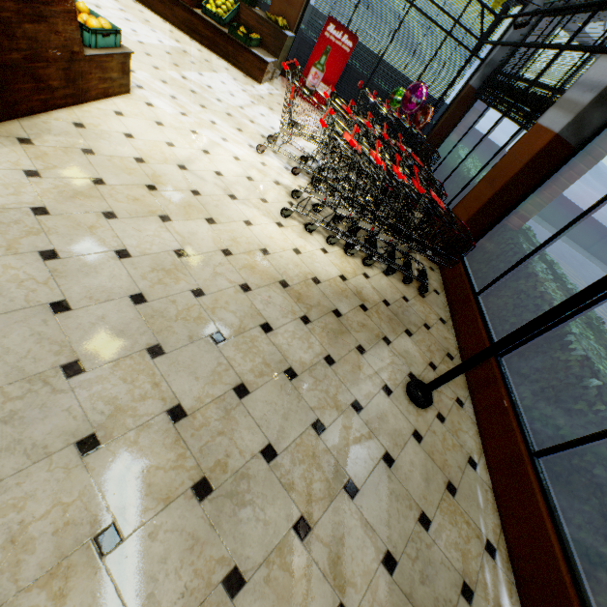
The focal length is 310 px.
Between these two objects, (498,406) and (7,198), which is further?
(498,406)

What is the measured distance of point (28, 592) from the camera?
1.20 m

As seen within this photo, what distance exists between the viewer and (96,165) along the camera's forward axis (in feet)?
9.30

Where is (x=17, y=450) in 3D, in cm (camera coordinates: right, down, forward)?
(-132, 68, 143)

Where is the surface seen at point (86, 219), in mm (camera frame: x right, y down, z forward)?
(-1695, -652, 2411)

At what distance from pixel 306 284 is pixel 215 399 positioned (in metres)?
1.60

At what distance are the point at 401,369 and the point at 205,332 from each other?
196 cm

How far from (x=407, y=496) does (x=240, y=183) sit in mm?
3676

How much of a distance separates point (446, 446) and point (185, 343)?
2.40m

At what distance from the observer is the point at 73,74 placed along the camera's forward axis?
9.96 ft

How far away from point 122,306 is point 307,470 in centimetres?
166

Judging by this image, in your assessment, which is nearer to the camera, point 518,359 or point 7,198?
point 7,198

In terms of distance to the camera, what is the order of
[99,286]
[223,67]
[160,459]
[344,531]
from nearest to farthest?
[160,459]
[344,531]
[99,286]
[223,67]

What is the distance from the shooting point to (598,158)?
3.94 m

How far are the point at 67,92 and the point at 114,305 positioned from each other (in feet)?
8.41

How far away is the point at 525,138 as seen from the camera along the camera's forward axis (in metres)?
4.41

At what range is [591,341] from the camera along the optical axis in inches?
118

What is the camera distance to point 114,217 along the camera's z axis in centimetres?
256

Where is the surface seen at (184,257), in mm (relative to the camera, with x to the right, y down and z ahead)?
(-1026, -394, 2655)

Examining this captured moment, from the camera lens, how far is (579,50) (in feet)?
11.0

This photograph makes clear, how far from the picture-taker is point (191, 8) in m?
6.34

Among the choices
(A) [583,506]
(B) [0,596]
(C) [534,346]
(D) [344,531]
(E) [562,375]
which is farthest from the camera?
(C) [534,346]
